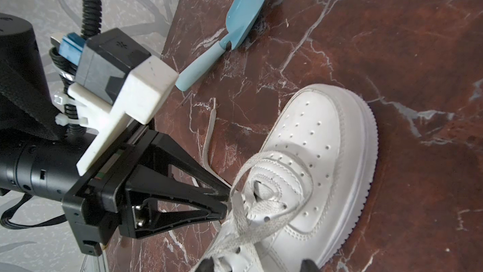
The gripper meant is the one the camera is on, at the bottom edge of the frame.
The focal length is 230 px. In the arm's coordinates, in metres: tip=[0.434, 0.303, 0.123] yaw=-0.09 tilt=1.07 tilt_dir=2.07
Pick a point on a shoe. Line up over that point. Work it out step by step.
Shoe: pixel (292, 217)
Spot straight below the gripper: (357, 250)
Offset right in the image ~ -0.010 m
Offset up in the image ~ 0.020 m
Image right, in the arm's axes = (cos(yaw), sin(yaw)) = (cos(-0.09), sin(-0.09)) = (0.996, -0.090)
Image up, in the arm's axes = (-sin(yaw), cos(yaw)) = (0.090, 0.996)
Move = offset right * image right + offset up * image up = -0.010 * (0.996, -0.090) + 0.020 * (0.090, 0.996) = (-0.008, 0.021) m
Target = tip + move = (0.434, 0.303) + (-0.008, 0.021) = (0.426, 0.324) m
Length of the move = sqrt((-0.008)**2 + 0.021**2) = 0.022 m
Lined up before moving (within 0.02 m)? 0.022 >= 0.02, so no
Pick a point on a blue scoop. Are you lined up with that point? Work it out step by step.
Blue scoop: pixel (249, 0)
Spot straight below the gripper: (357, 250)
Offset right in the image ~ -0.088 m
Offset up in the image ~ 0.283 m
Image right, in the arm's axes = (cos(yaw), sin(yaw)) = (cos(-0.09), sin(-0.09)) = (0.996, -0.090)
Image up, in the arm's axes = (-sin(yaw), cos(yaw)) = (0.090, 0.996)
Move = offset right * image right + offset up * image up = -0.088 * (0.996, -0.090) + 0.283 * (0.090, 0.996) = (-0.062, 0.290) m
Target = tip + move = (0.434, 0.303) + (-0.062, 0.290) = (0.372, 0.593) m
Length of the move = sqrt((-0.062)**2 + 0.290**2) = 0.297 m
Lined up (within 0.02 m)? 0.297 >= 0.02, so no
